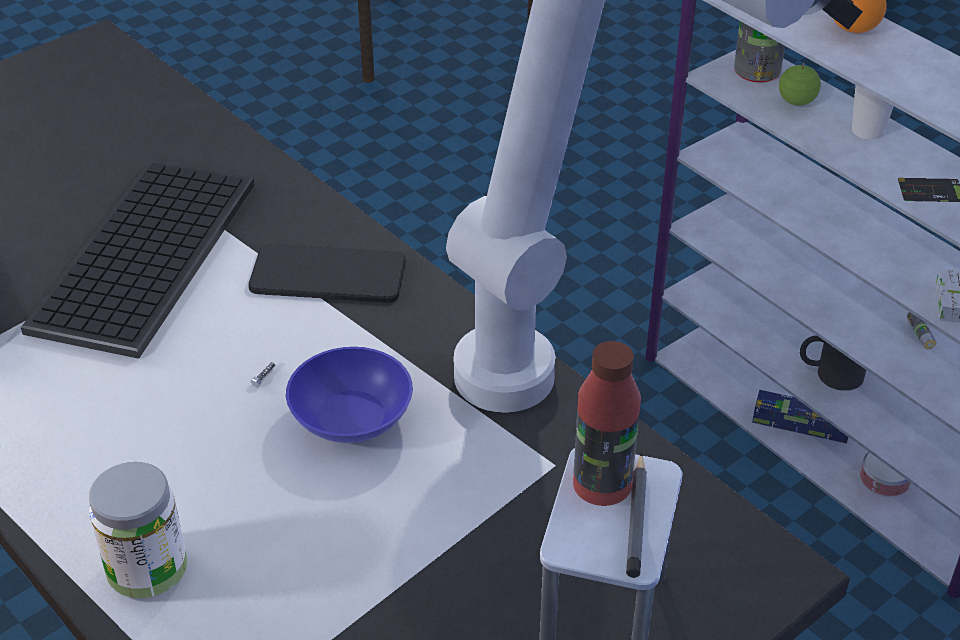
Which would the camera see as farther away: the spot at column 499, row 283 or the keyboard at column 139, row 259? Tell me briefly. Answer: That would be the keyboard at column 139, row 259.
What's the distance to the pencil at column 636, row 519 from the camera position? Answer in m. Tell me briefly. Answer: The depth is 1.13 m.
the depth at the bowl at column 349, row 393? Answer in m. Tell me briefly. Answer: Close to 1.43 m.
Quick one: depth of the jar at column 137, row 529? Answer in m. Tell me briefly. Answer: It's roughly 1.19 m from the lens.
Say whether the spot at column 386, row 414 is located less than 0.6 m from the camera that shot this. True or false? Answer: false
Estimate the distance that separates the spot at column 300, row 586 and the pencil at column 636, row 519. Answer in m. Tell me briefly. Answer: It comes to 0.31 m.
